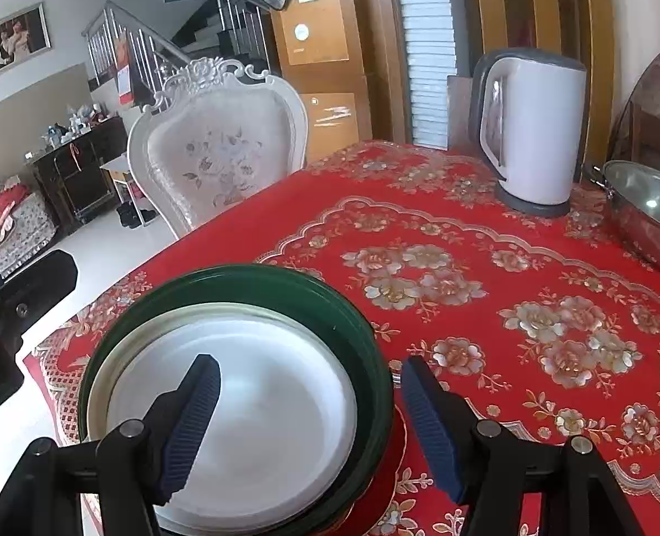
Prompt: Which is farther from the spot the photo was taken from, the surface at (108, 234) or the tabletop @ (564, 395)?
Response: The surface at (108, 234) is deeper.

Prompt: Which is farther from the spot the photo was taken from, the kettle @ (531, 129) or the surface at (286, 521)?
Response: The kettle @ (531, 129) is deeper.

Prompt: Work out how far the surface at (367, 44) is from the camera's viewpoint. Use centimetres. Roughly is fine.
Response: About 96 centimetres from the camera.

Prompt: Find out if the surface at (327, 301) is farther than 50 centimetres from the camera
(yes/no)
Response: no

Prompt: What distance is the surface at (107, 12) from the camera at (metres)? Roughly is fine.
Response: 1.93 metres, roughly.

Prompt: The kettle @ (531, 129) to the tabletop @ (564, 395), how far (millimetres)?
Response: About 356 millimetres.

